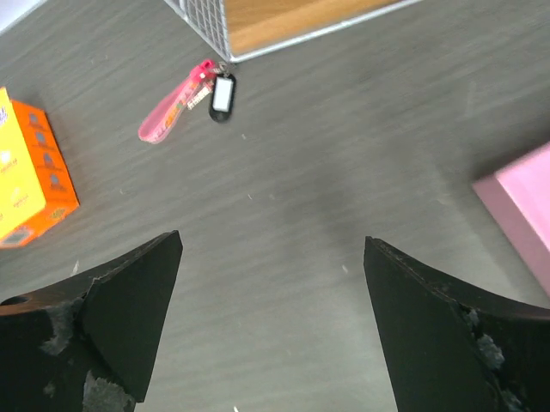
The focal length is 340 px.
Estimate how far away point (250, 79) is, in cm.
31.5
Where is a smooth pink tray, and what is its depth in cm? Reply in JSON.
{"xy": [514, 193], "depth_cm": 18.1}
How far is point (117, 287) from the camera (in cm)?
9.3
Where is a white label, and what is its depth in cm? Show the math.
Pixel: (224, 85)
Edge pixels: (219, 111), (225, 78)
Size in pixels = √((225 - 219)² + (111 - 78)²) = 34 px
True size ≈ 3.2 cm
Distance from the camera = focal length × true size / size in pixels = 340 × 3.2 / 34 = 32.0 cm
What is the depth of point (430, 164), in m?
0.26
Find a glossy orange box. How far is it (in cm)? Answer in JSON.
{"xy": [37, 190], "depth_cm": 34.6}
